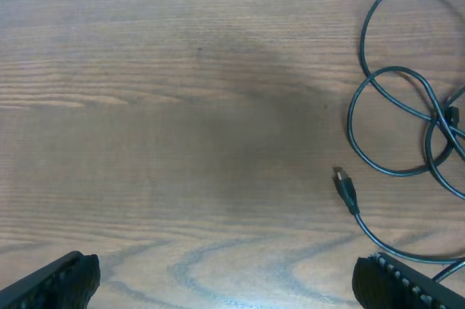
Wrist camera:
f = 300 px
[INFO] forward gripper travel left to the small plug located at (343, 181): 23.7 cm
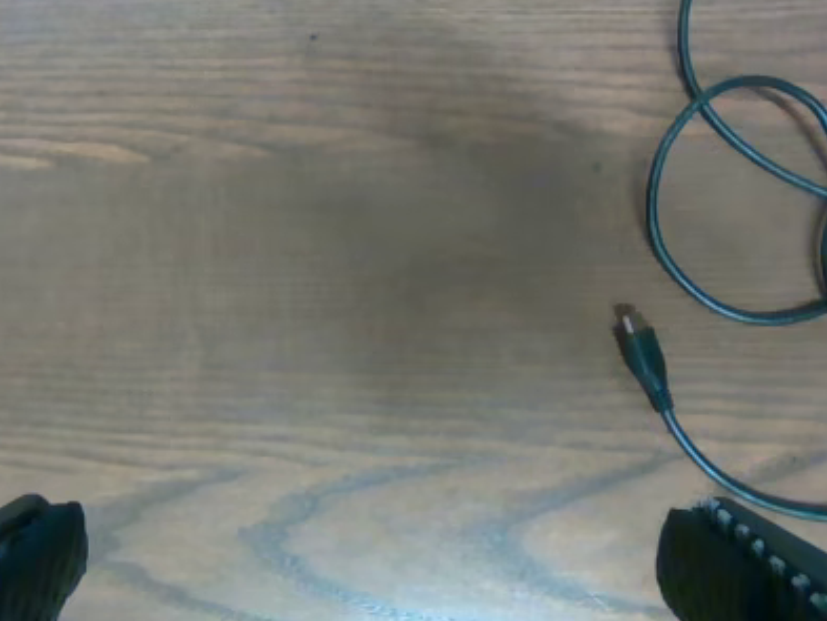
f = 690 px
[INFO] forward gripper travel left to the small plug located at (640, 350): 23.2 cm
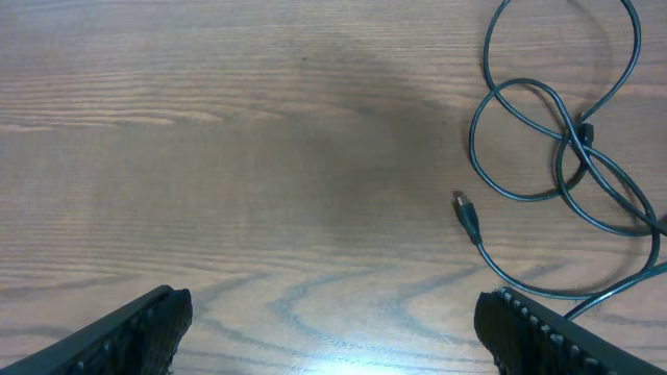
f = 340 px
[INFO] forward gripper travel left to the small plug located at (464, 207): 23.7 cm
